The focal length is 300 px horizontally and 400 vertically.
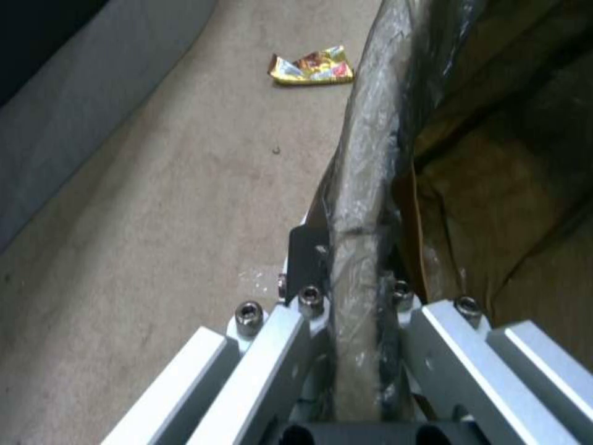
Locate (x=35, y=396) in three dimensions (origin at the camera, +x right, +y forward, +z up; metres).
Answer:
(-0.401, 0.456, -0.198)

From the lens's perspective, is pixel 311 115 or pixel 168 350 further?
pixel 311 115

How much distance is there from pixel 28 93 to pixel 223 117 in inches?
14.01

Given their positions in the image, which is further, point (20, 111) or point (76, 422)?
point (20, 111)

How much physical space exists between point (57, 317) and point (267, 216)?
0.388 meters

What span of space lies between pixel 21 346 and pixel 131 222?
0.227m

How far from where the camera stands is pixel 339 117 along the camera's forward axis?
0.651m

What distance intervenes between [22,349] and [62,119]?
337 mm

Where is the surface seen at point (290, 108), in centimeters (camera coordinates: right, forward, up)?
(-1.3, 68.6, 20.0)

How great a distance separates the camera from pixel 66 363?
1.554ft

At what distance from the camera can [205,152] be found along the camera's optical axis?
2.151ft

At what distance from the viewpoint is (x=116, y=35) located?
25.46 inches

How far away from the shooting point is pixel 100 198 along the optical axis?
24.78 inches

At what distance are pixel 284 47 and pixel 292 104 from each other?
0.638ft

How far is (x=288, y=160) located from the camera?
612 millimetres

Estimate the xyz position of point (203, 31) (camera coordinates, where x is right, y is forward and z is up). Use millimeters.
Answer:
(-277, 896, 437)

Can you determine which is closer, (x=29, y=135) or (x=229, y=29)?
(x=29, y=135)

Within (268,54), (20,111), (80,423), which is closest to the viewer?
(80,423)

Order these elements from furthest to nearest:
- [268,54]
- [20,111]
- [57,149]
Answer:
[268,54] > [57,149] > [20,111]

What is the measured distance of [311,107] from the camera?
0.678 meters

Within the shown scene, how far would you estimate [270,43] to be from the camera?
2.705ft

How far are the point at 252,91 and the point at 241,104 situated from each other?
4.3 centimetres

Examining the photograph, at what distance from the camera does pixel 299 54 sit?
2.572 feet
